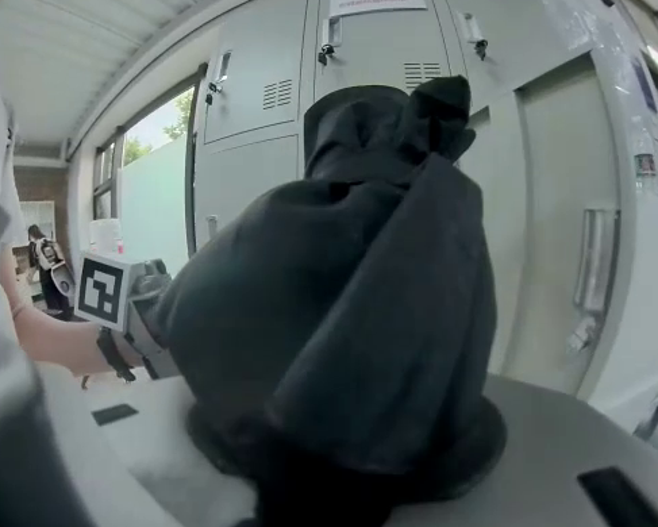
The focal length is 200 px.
Question: Please estimate how far the surface at (195, 103) lies from the surface at (526, 165). A rough figure will do. Don't use digits.
Answer: One hundred ninety-three centimetres

Question: Based on this photo, what's the distance between the surface at (185, 192) and the surface at (173, 176)? A rough figure will do. Don't use digits.
Answer: Twenty-two centimetres

Question: I'm checking: the surface at (526, 165) further than 10 centimetres from the camera? True or false?
Answer: True

Question: Would you say the surface at (195, 103) sits under 60 centimetres away from the camera? True or false?
Answer: False

Question: Range to the surface at (507, 174)? A rough figure will do. Don't use digits.
Answer: Eighteen centimetres

Question: how far away is the surface at (507, 174) from the surface at (162, 253)
A rough figure will do. Don't use digits.
Answer: Two hundred nine centimetres

Question: From the camera, how far is the surface at (246, 196)? A rough figure will do. Don't use digits.
Answer: Forty centimetres

Question: Tell me how far into the scene the surface at (185, 192) sits, measured from the camera. A rough figure will do. Don't use digits.
Answer: One hundred thirty centimetres

